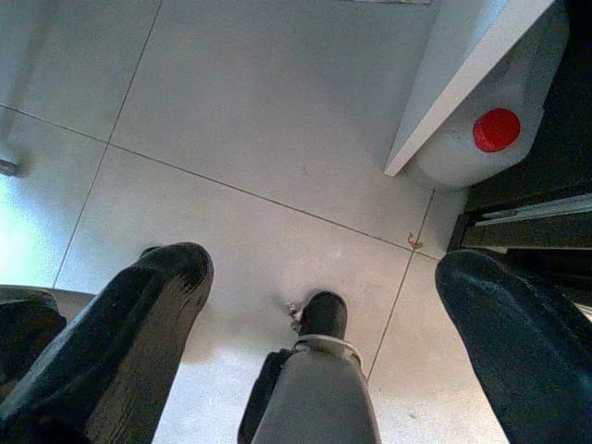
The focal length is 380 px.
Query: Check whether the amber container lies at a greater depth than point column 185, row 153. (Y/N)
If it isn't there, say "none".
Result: none
Query: What is the depth value of point column 519, row 362 in inches? Digits only.
Result: 2.8
Query: Where along the depth axis is point column 259, row 245, counting from the camera in inches? Digits only.
Result: 25.4
Query: Point to a red cap, then give the depth in inches. If it isn't there, say "none".
Result: column 490, row 133, 16.0 inches
